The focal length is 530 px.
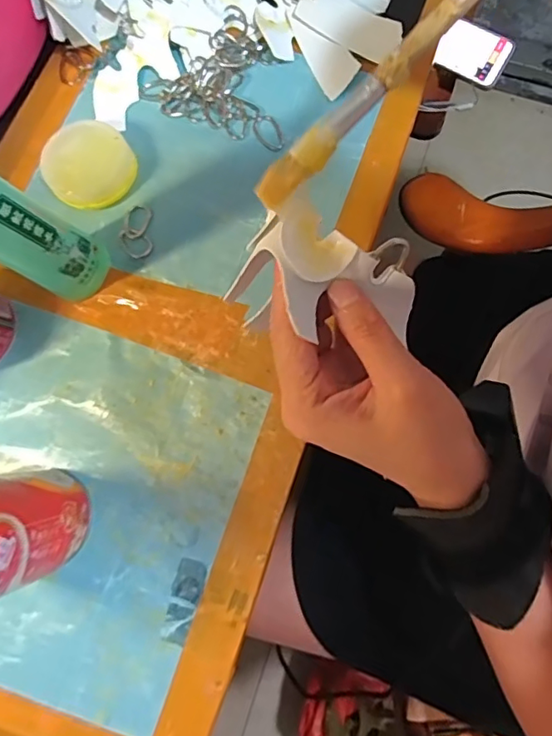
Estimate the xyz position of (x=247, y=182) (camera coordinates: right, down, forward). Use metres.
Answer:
(-0.021, -0.157, 0.410)

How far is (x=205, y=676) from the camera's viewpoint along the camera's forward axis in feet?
1.27

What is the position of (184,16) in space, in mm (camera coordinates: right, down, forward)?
(-77, -308, 415)

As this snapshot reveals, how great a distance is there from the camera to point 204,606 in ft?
1.28

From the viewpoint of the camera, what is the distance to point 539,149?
1.09m

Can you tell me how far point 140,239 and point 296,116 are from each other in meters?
0.16

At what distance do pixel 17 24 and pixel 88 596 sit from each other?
427mm

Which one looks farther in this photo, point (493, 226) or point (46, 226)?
point (493, 226)

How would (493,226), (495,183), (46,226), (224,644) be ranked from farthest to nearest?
(495,183) → (493,226) → (224,644) → (46,226)

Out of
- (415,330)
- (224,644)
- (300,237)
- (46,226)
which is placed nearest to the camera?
(300,237)

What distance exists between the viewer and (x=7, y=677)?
402mm

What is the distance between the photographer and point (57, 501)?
371 millimetres

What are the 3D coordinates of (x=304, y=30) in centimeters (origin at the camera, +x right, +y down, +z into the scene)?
(2.5, -30.2, 41.3)

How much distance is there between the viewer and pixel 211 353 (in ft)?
1.33

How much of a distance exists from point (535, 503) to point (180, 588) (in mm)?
238

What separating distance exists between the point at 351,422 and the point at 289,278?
6.8 cm

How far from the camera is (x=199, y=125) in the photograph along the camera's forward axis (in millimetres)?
425

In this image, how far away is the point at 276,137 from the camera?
0.41 metres

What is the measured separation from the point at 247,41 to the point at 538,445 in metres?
0.40

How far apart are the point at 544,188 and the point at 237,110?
0.98 metres

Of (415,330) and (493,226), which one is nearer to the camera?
(493,226)

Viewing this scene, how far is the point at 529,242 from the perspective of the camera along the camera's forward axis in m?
0.44

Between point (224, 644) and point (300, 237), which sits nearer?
point (300, 237)
